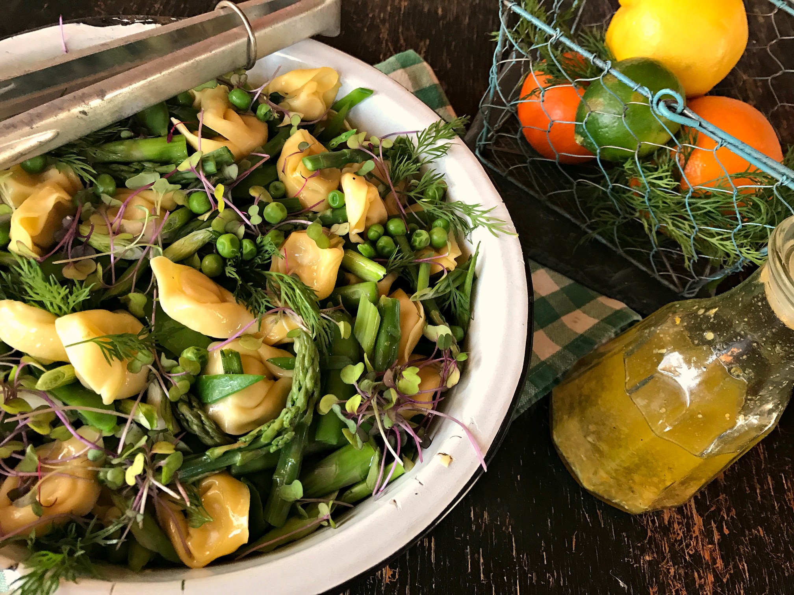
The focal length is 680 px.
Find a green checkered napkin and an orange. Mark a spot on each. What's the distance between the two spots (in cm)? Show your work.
Green checkered napkin: pixel (553, 291), depth: about 42.0 cm
Orange: pixel (724, 156), depth: about 35.4 cm
Difference in the image plane: about 10.2 cm
Depth difference = 42.0 - 35.4 = 6.6 cm
Distance = sqrt(difference in the image plane^2 + depth difference^2) = sqrt(10.2^2 + 6.6^2) = 12.1 cm
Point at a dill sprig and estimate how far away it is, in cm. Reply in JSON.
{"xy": [464, 217], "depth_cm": 32.5}
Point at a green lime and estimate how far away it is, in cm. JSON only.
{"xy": [626, 112], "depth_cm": 34.2}
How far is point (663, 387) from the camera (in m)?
0.32
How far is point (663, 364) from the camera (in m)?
0.32
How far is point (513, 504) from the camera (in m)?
0.35
